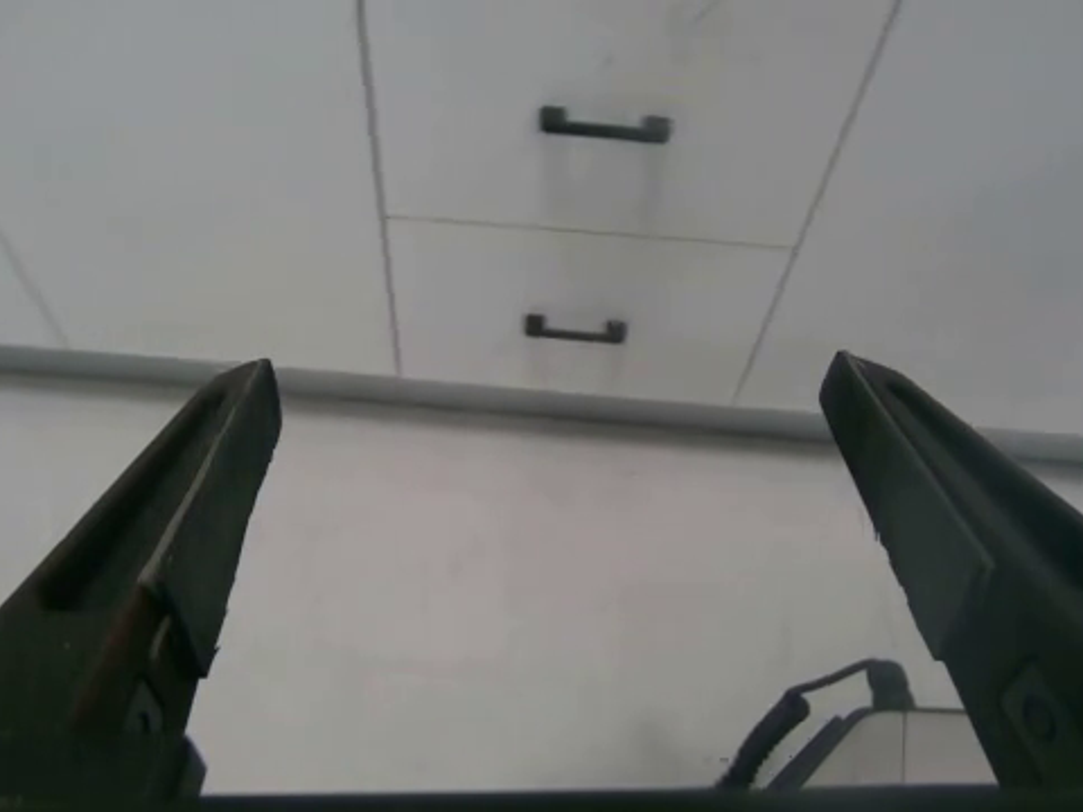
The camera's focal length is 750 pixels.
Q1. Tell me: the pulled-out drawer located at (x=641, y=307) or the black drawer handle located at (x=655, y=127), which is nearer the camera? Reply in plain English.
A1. It's the black drawer handle.

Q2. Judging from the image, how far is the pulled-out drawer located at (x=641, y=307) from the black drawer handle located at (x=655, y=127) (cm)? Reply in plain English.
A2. The distance is about 19.3 cm.

